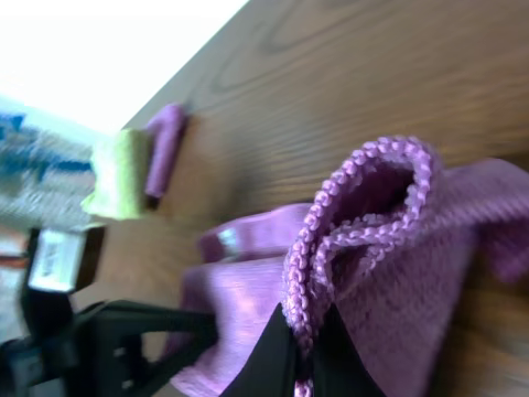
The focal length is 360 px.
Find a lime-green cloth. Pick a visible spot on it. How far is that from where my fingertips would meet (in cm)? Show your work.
Where the fingertips would meet: at (302, 328), depth ≈ 9.5 cm
Lime-green cloth: at (116, 202), depth ≈ 45.9 cm
Forward = object depth - fingertip depth = 45.9 - 9.5 = 36.4 cm
Right of the fingertips ≈ -24.1 cm
Down from the fingertips ≈ -2.7 cm
Distance = √(forward² + right² + down²) = √(36.4² + (-24.1)² + (-2.7)²) = 43.7 cm
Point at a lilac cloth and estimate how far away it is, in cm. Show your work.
Location: (168, 122)
Opposite edges: (146, 193), (172, 104)
Size in pixels = √((172 - 146)² + (193 - 104)²) = 93 px
True size ≈ 12.2 cm
Depth = focal length × true size / size in pixels = 360 × 12.2 / 93 = 47.2 cm
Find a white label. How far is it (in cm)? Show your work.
Location: (60, 246)
Opposite edges: (51, 291), (62, 232)
Size in pixels = √((62 - 51)² + (291 - 232)²) = 60 px
True size ≈ 3.6 cm
Depth = focal length × true size / size in pixels = 360 × 3.6 / 60 = 21.6 cm
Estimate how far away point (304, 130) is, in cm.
25.6
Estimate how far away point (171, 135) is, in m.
0.461
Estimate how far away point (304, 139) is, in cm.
25.2
